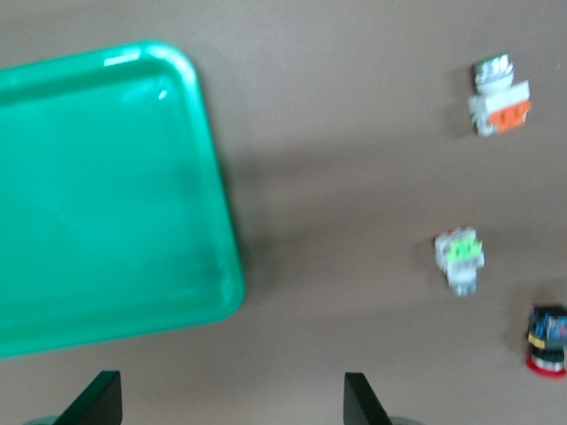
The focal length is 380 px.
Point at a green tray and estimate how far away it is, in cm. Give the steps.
Pixel: (89, 233)
Opposite edges: (48, 61), (97, 341)
Size in the image = sqrt((97 - 48)**2 + (341 - 61)**2) = 284 px
Physical size ~ 26.7 cm
Distance = focal length * physical size / size in the image = 380 * 26.7 / 284 = 35.7 cm
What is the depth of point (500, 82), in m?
0.321
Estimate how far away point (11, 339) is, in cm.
40.1
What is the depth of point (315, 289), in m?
0.411
